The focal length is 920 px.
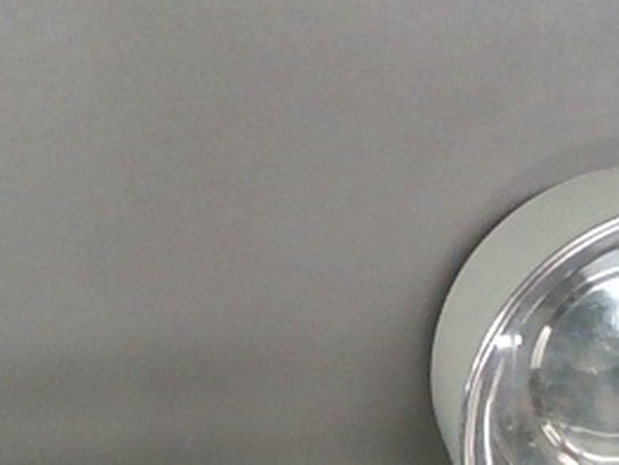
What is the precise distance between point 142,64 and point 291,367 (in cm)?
21.1

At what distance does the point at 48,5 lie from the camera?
553mm

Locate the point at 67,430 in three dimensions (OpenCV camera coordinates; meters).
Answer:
(-0.158, 0.130, 0.601)

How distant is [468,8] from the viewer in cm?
54.9

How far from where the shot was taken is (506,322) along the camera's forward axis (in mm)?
451

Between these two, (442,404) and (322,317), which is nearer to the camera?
(442,404)

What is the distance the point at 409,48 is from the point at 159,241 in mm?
195

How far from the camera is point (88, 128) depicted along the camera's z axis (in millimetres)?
566

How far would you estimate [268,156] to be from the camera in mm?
567

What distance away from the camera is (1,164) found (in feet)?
1.871

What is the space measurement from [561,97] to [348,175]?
0.454ft

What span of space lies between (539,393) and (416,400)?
0.275ft

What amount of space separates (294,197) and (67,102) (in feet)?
0.491

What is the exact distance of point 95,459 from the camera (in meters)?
0.604

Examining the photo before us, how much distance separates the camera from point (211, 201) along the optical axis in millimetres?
572

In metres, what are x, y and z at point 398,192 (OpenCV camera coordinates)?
(0.055, -0.025, 0.569)

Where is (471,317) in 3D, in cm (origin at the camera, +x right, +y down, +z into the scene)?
(9.0, 4.7, 50.5)

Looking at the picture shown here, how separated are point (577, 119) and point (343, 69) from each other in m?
0.147

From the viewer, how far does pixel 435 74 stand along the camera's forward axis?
0.556 metres
